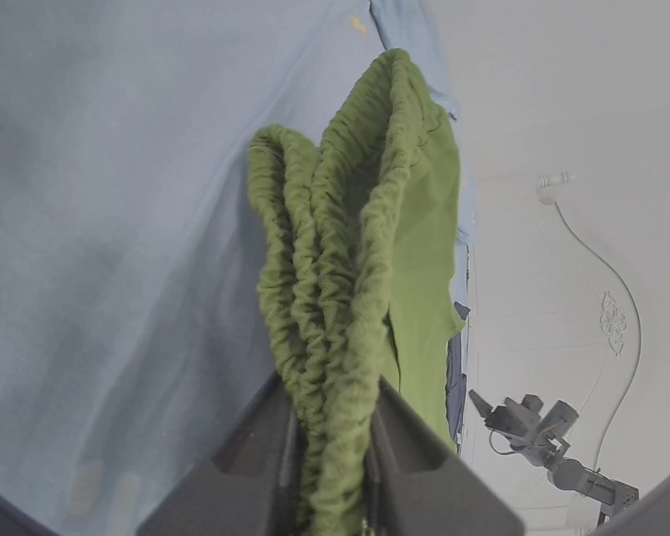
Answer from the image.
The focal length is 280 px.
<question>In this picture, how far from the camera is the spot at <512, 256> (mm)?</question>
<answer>The depth is 1074 mm.</answer>
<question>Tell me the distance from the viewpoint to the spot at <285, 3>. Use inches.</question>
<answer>It's about 5.1 in away.</answer>
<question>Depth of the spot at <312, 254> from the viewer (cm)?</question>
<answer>I'd estimate 8.3 cm.</answer>
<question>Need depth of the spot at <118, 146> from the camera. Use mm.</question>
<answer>Roughly 61 mm.</answer>
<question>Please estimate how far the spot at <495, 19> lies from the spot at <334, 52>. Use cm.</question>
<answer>roughly 144.5 cm</answer>
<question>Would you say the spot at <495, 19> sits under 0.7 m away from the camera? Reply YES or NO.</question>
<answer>NO</answer>
